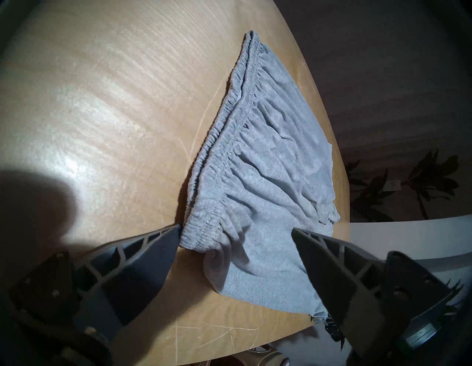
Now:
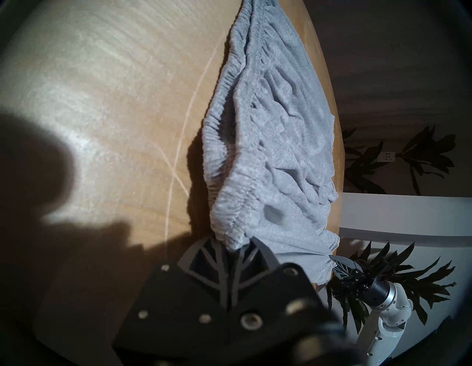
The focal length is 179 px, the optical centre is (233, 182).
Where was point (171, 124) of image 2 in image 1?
[189, 129]
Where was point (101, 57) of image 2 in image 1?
[148, 82]
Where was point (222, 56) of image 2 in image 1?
[224, 90]
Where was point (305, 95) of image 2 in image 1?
[295, 122]
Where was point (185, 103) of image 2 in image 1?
[198, 118]
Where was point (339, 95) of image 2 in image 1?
[340, 129]
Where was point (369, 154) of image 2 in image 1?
[374, 184]
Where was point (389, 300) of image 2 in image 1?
hidden
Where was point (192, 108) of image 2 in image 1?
[203, 122]
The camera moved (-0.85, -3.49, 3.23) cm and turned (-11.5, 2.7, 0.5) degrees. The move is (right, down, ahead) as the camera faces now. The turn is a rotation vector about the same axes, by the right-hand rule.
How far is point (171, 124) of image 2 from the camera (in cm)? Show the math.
Same point in image 1: (189, 129)
Lens distortion: small
With the camera's turn undone = (189, 129) rotated by (11.5, -2.7, -0.5) degrees = (175, 86)
Shift in y = 86 − 124 = -38 px
Pixels from centre = 86 − 182 = -96 px
Depth = (focal length × move down − pixels from centre × move ahead) ÷ shift = (179 × (-3.49) − (-96) × 3.23) ÷ (-38) = (-624.71 − (-310.08)) ÷ (-38) = -314.63 ÷ (-38) = 8.3 cm
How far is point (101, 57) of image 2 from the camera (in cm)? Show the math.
Same point in image 1: (148, 82)
Lens distortion: too large to triangulate
Depth ≈ 5.8 cm
